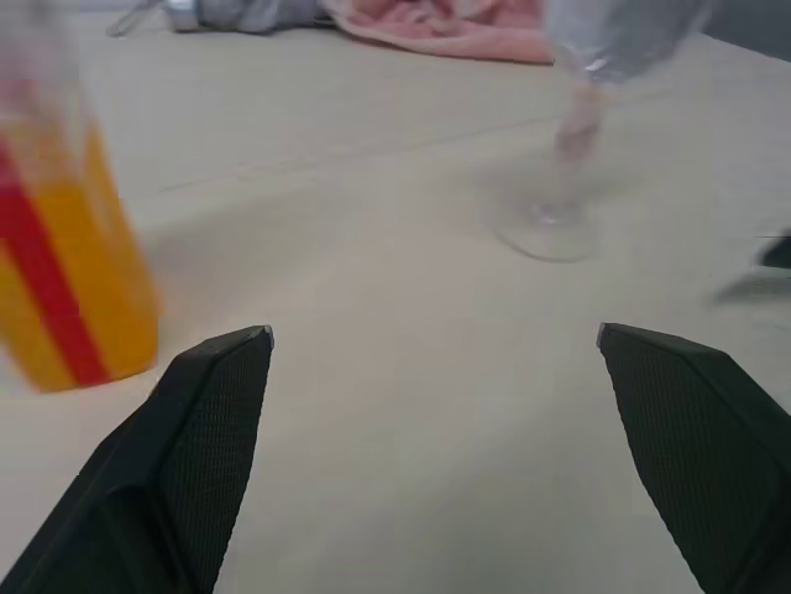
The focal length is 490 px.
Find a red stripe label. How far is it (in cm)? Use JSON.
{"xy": [31, 250], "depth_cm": 14.1}
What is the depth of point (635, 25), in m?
0.196
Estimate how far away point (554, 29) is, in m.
0.207
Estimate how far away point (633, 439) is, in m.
0.090
